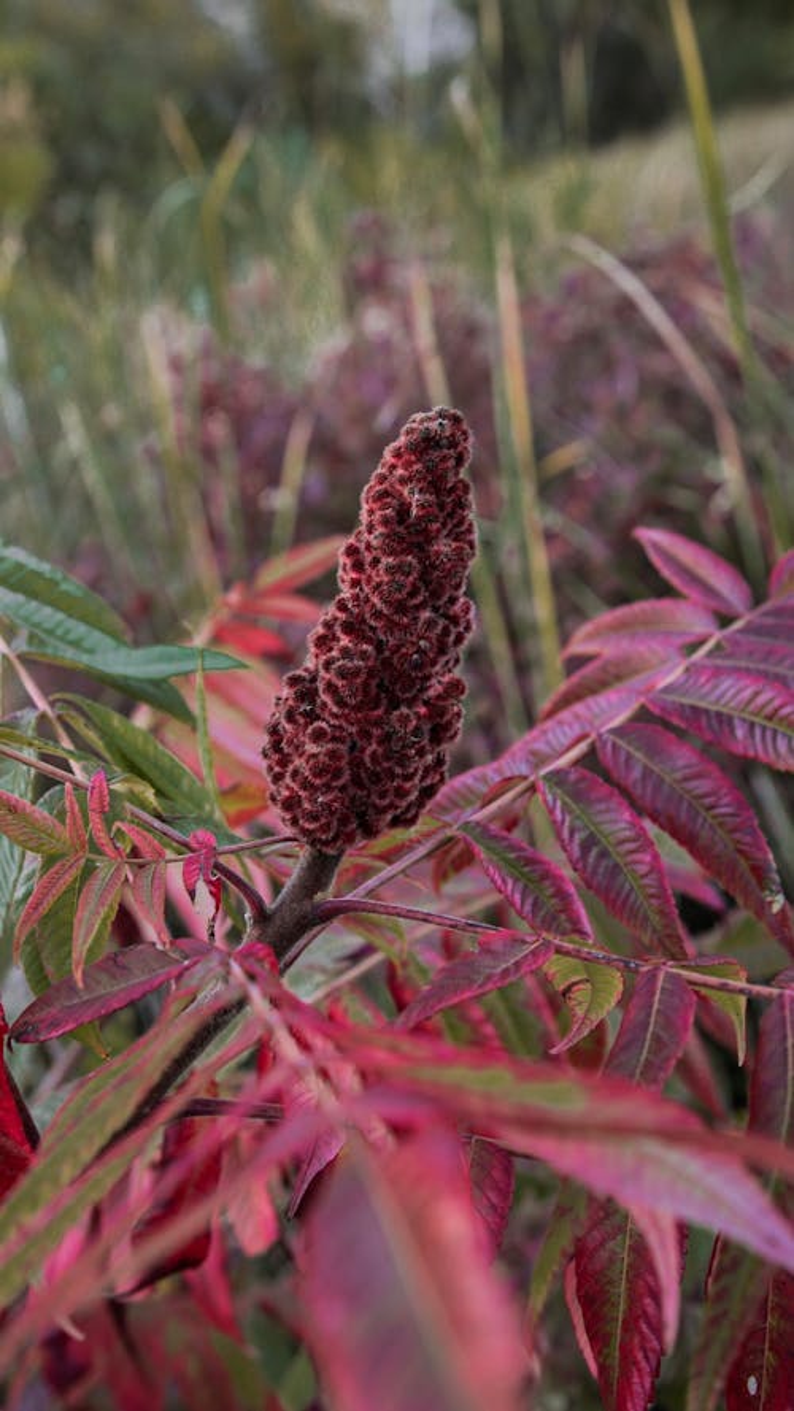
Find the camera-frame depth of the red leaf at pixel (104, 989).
around 21.5in
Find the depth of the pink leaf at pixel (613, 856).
around 24.1in
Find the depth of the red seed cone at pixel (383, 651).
around 23.3in
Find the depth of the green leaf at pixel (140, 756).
around 25.5in
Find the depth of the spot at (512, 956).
around 21.8in
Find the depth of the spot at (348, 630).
around 23.2in
